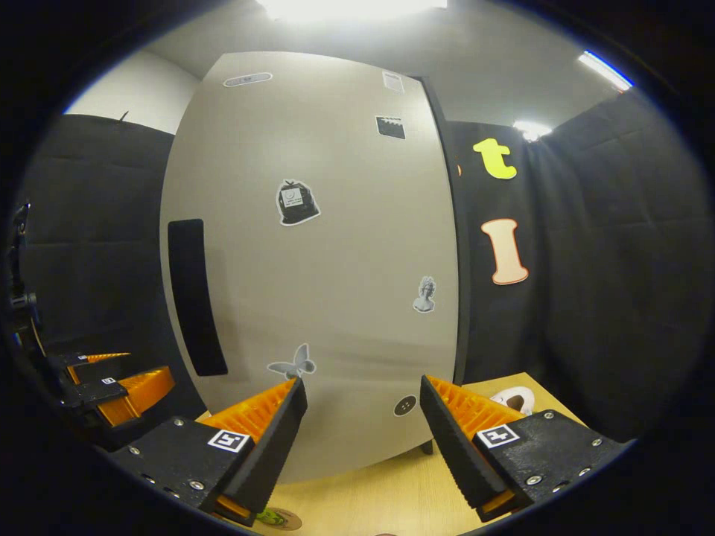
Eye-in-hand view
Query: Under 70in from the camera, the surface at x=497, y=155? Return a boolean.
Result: true
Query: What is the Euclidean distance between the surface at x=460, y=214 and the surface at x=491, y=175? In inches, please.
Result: 34.6in
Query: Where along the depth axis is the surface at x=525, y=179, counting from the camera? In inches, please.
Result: 34.2in
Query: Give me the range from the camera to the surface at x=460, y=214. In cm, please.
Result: 30.6cm
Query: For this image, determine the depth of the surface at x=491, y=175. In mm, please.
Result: 914mm
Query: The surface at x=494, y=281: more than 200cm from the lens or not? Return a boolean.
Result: false
